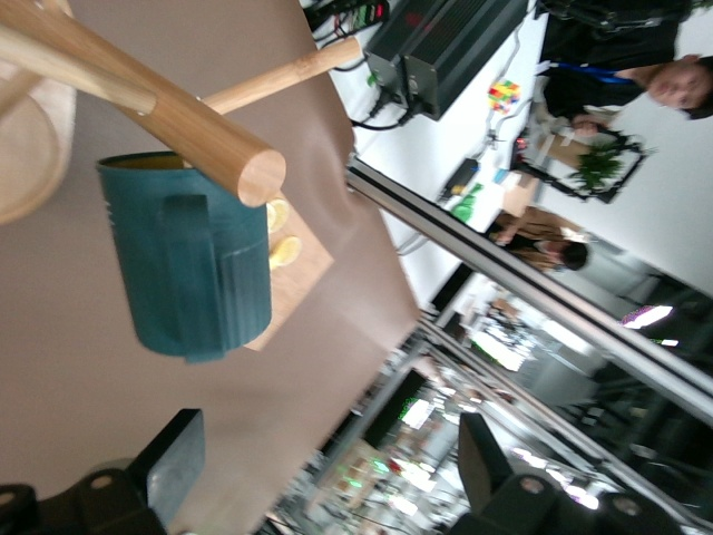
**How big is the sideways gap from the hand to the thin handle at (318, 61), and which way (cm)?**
left 0.9 centimetres

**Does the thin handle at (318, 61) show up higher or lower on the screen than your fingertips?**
higher

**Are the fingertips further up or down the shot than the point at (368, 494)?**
up

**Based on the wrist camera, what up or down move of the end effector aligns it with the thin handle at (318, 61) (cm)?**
up 15.6 centimetres

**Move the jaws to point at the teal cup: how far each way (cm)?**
left 6.0 centimetres / up 7.2 centimetres

